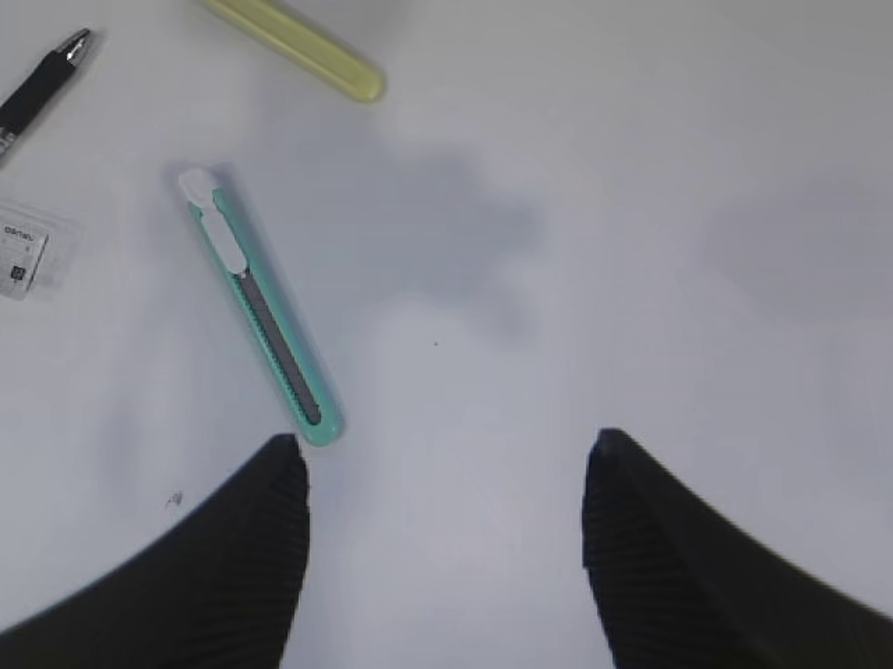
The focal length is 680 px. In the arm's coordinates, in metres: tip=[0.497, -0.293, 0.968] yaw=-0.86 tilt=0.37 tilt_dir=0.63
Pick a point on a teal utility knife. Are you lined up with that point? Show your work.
Teal utility knife: pixel (230, 240)
Spot straight below the gripper: (422, 339)
Offset right in the picture ≈ -0.080 m
Offset up in the picture ≈ 0.044 m
Picture right, in the arm's axes = (cos(yaw), sin(yaw)) = (cos(-0.86), sin(-0.86)) = (0.652, -0.758)
Picture up, in the arm's axes = (-sin(yaw), cos(yaw)) = (0.758, 0.652)
Move = offset right × picture right + offset up × picture up = -0.080 × (0.652, -0.758) + 0.044 × (0.758, 0.652) = (-0.019, 0.089) m
Target = tip + move = (0.497, -0.293) + (-0.019, 0.089) = (0.478, -0.204) m
Distance to move = √((-0.019)² + 0.089²) = 0.091 m
Lined up (within 0.02 m)? 0.091 ≥ 0.02, so no
